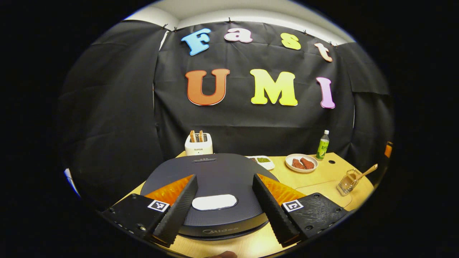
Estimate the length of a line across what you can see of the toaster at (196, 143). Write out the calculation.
True size ~ 11.5 cm
Opposite edges: (184, 145), (211, 142)
Apparent size = sqrt((211 - 184)**2 + (145 - 142)**2) = 27 px
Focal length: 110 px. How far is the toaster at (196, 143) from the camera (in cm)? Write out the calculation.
Depth = focal length * true size / apparent size = 110 * 11.5 / 27 = 46.9 cm
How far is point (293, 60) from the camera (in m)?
0.647
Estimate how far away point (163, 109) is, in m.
0.768
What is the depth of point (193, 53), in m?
0.700
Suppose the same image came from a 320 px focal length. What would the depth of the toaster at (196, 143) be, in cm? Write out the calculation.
Depth = focal length * true size / apparent size = 320 * 11.5 / 27 = 136.3 cm
